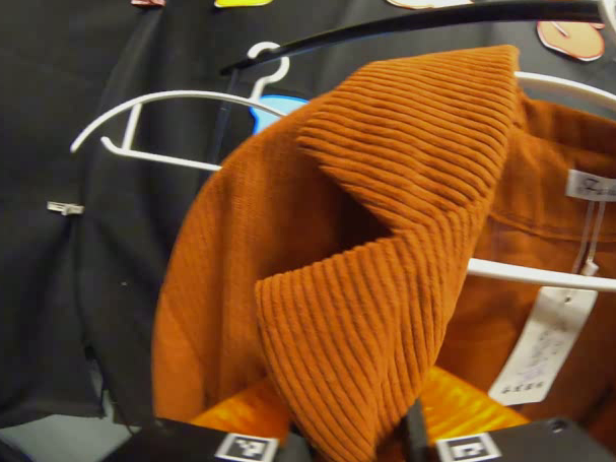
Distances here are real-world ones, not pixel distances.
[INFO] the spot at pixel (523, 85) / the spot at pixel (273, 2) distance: 80 cm.
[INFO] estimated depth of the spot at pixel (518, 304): 13 cm.
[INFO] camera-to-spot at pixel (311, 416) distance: 8 cm.
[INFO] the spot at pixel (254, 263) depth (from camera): 12 cm.
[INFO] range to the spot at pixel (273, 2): 62 cm.
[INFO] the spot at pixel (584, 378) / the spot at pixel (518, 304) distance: 9 cm.
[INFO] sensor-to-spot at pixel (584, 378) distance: 12 cm.
